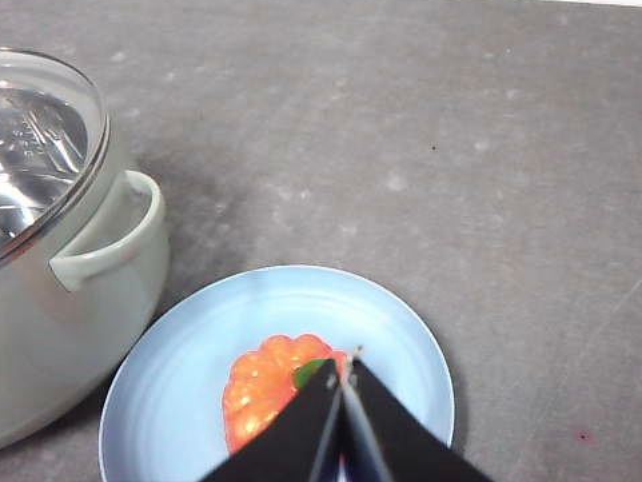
[request] Depth reading at pixel (278, 179), in inches?
[reply] approx. 20 in
[request] what depth is pixel (268, 104) at
Give it in inches.
[reply] approx. 23 in
[request] Identify the one closer to the camera: pixel (469, 458) or pixel (186, 281).
[reply] pixel (469, 458)
[request] Can you estimate how far pixel (469, 458) is from pixel (278, 179), in inches?
[reply] approx. 11 in
